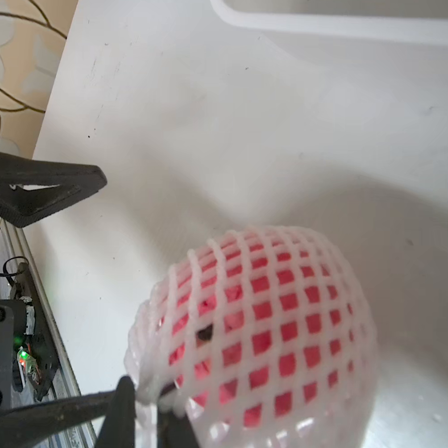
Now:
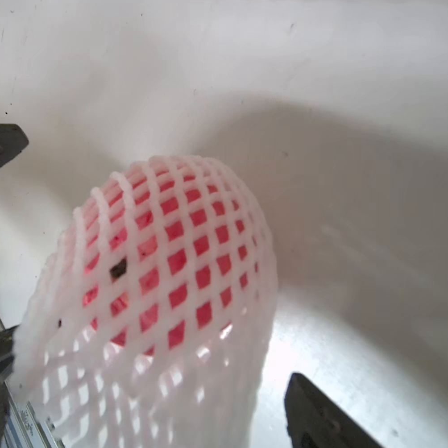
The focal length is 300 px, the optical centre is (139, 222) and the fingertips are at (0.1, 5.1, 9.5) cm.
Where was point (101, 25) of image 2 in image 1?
[200, 70]
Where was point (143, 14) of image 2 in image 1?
[249, 70]
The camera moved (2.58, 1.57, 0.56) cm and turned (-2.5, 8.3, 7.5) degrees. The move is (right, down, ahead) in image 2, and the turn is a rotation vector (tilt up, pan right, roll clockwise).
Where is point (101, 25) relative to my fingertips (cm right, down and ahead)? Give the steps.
Match in image 1: (200, 70)
Lens distortion: small
Corrected for the turn = (200, 70) rotated by (2.5, -8.3, -7.5) degrees = (135, 52)
Shift in x = 135 - 101 = 34 px
Pixels from centre = 135 - 139 = -4 px
Depth = (focal length * move right - pixels from centre * move ahead) / shift = (300 * 2.58 - (-4) * 0.56) / 34 = (774 - (-2.24)) / 34 = 776.24 / 34 = 22.8 cm
Right of the camera ~ -2.9 cm
Down from the camera ~ -14.0 cm
From the fingertips = (right, down, depth) - fingertips = (-2.9, -14.0, 22.8) - (0.1, 5.1, 9.5) = (-3.0, -19.1, 13.3) cm
Between the fingers? no
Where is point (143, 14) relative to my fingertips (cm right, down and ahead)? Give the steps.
Match in image 1: (249, 70)
Lens distortion: small
Corrected for the turn = (249, 70) rotated by (2.5, -8.3, -7.5) degrees = (183, 49)
Shift in x = 183 - 143 = 40 px
Pixels from centre = 183 - 139 = 44 px
Depth = (focal length * move right - pixels from centre * move ahead) / shift = (300 * 2.58 - 44 * 0.56) / 40 = (774 - 24.64) / 40 = 749.36 / 40 = 18.7 cm
Right of the camera ~ 0.2 cm
Down from the camera ~ -12.1 cm
From the fingertips = (right, down, depth) - fingertips = (0.2, -12.1, 18.7) - (0.1, 5.1, 9.5) = (0.1, -17.2, 9.2) cm
Between the fingers? no
